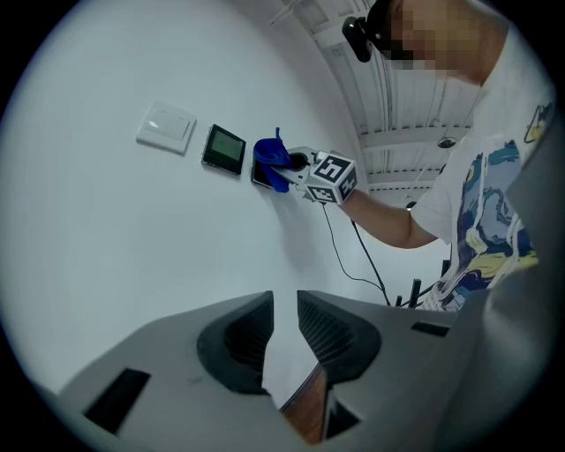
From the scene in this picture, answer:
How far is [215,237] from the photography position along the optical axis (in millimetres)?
237

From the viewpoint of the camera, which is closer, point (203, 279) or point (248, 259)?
point (203, 279)

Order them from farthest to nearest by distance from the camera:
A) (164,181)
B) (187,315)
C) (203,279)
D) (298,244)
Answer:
1. (298,244)
2. (203,279)
3. (164,181)
4. (187,315)

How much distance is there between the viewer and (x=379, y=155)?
2.79 m

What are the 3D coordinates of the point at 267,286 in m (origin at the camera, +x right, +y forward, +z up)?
(-0.042, 0.337, -0.167)

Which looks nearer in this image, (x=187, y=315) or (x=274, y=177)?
(x=187, y=315)

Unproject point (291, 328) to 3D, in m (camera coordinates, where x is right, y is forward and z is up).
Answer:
(0.029, 0.407, -0.377)

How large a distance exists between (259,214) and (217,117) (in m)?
0.24

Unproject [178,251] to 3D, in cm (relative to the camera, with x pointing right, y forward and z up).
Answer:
(-17.2, 18.3, -4.4)

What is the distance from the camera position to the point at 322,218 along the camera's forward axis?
0.63 metres

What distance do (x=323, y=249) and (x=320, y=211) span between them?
185mm

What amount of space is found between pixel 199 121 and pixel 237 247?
272mm

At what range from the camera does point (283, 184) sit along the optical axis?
35.5 centimetres

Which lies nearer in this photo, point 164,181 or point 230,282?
point 164,181

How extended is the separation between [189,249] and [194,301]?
0.10 metres

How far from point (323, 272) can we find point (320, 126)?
2.712 ft

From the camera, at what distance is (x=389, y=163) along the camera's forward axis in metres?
3.07

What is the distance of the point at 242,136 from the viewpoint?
0.28 metres

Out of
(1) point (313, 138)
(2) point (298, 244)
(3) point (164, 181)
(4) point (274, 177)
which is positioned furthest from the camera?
(1) point (313, 138)

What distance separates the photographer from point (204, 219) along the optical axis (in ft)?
0.72

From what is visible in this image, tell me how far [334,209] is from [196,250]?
2.386 feet

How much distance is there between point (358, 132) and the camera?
2.16 metres

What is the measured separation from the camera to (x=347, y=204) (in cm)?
31.8
